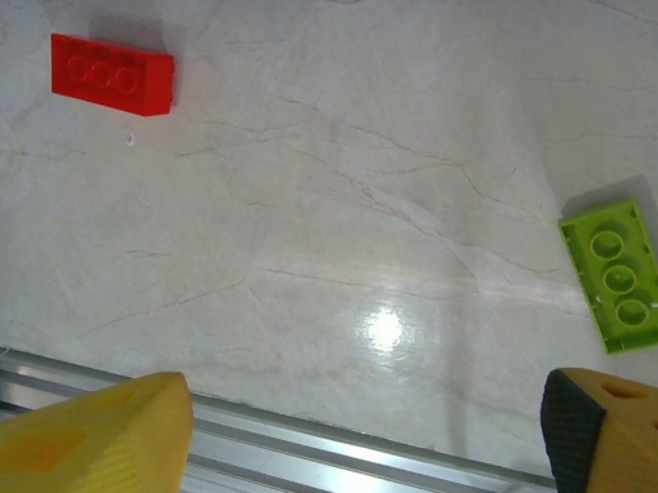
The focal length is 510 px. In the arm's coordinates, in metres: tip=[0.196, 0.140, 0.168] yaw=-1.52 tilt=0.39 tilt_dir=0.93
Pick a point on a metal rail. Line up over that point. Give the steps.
Metal rail: pixel (254, 460)
Where the gripper would land: (466, 212)
Error right in the picture ≈ -0.129 m
Error up in the picture ≈ -0.174 m
Picture right, in the arm's axes = (cos(yaw), sin(yaw)) = (cos(-1.52), sin(-1.52)) = (0.051, -0.999)
Picture up, in the arm's axes = (-sin(yaw), cos(yaw)) = (0.999, 0.051)
Move = error right × picture right + error up × picture up = -0.129 × (0.051, -0.999) + (-0.174) × (0.999, 0.051) = (-0.180, 0.120) m
Goal = tip + move = (0.196, 0.140) + (-0.180, 0.120) = (0.016, 0.260) m
Length of the move = √((-0.180)² + 0.120²) = 0.216 m
Already lined up (within 0.02 m)? 0.216 ≥ 0.02, so no
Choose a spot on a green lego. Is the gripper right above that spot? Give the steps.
Green lego: pixel (607, 238)
Where the gripper would land: (466, 212)
Error right in the picture ≈ 0.061 m
Error up in the picture ≈ -0.005 m
Picture right, in the arm's axes = (cos(yaw), sin(yaw)) = (cos(-1.52), sin(-1.52)) = (0.051, -0.999)
Picture up, in the arm's axes = (-sin(yaw), cos(yaw)) = (0.999, 0.051)
Move = error right × picture right + error up × picture up = 0.061 × (0.051, -0.999) + (-0.005) × (0.999, 0.051) = (-0.002, -0.061) m
Goal = tip + move = (0.196, 0.140) + (-0.002, -0.061) = (0.194, 0.079) m
Length of the move = √((-0.002)² + (-0.061)²) = 0.061 m
Lined up (within 0.02 m)? 0.061 ≥ 0.02, so no
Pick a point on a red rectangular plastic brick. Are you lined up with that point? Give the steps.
Red rectangular plastic brick: pixel (125, 79)
Where the gripper would land: (466, 212)
Error right in the picture ≈ -0.172 m
Error up in the picture ≈ 0.065 m
Picture right, in the arm's axes = (cos(yaw), sin(yaw)) = (cos(-1.52), sin(-1.52)) = (0.051, -0.999)
Picture up, in the arm's axes = (-sin(yaw), cos(yaw)) = (0.999, 0.051)
Move = error right × picture right + error up × picture up = -0.172 × (0.051, -0.999) + 0.065 × (0.999, 0.051) = (0.056, 0.175) m
Goal = tip + move = (0.196, 0.140) + (0.056, 0.175) = (0.252, 0.315) m
Length of the move = √(0.056² + 0.175²) = 0.184 m
Lined up (within 0.02 m)? 0.184 ≥ 0.02, so no
